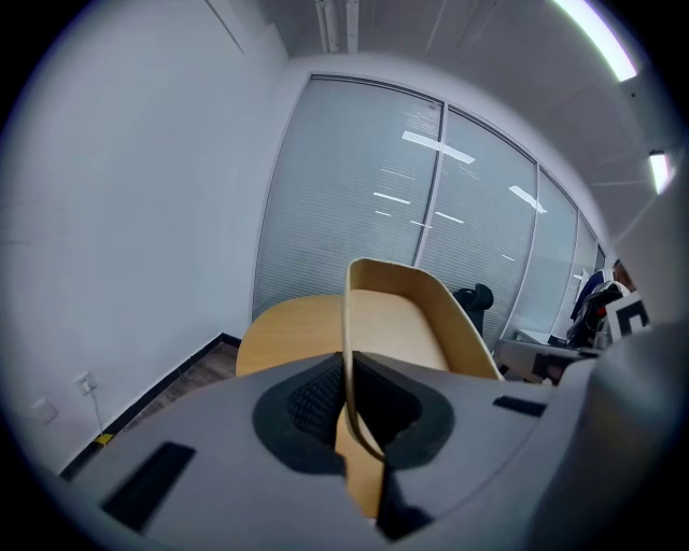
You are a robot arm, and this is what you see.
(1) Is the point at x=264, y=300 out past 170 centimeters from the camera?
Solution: no
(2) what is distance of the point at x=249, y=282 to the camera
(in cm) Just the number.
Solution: 93.7
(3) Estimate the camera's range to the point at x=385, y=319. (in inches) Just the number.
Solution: 7.0
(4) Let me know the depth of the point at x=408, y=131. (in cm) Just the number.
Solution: 71.0
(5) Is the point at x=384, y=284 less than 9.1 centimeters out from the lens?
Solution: no
